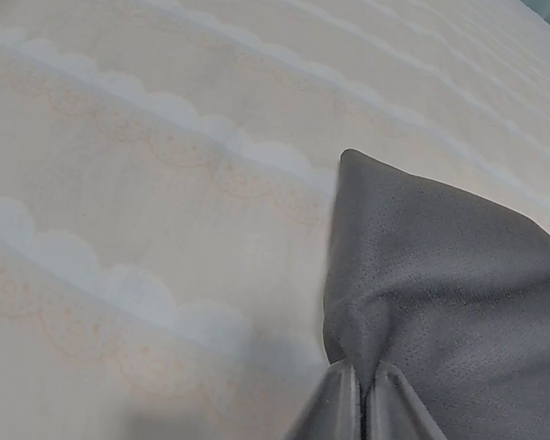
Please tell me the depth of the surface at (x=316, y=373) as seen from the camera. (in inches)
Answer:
4.0 inches
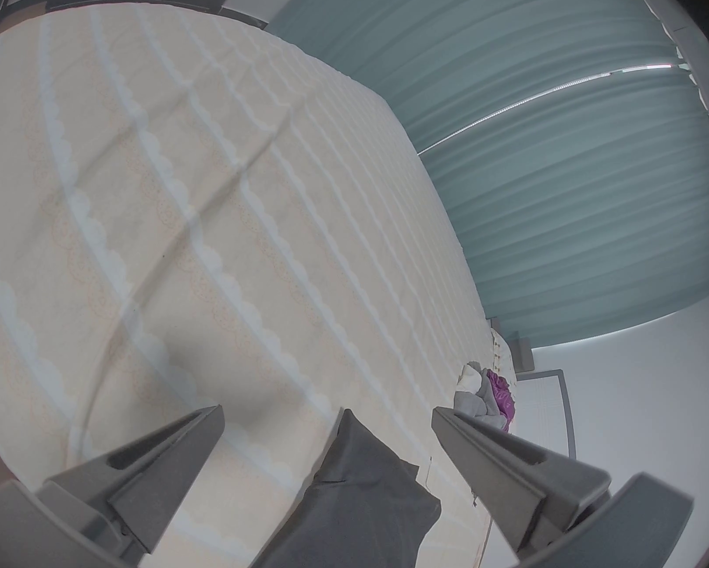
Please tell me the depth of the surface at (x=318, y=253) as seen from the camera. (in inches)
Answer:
10.5 inches
